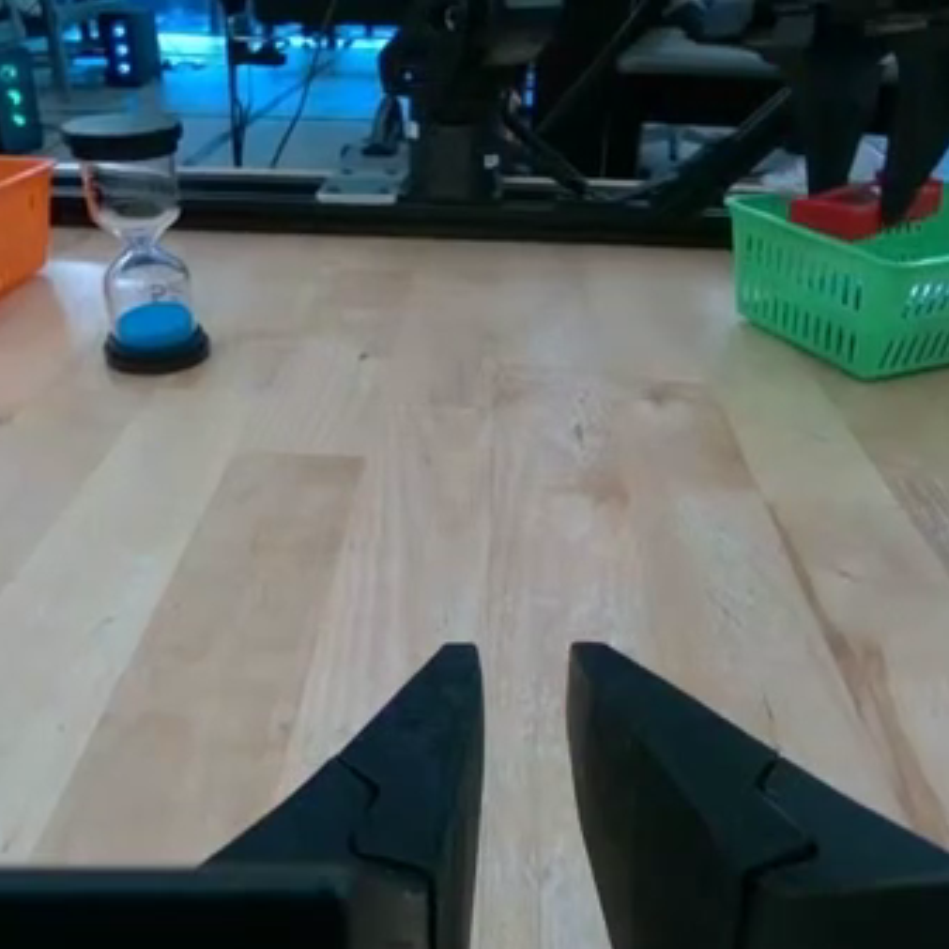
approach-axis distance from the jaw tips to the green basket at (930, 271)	11 inches
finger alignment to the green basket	7 inches right; 1 inch up
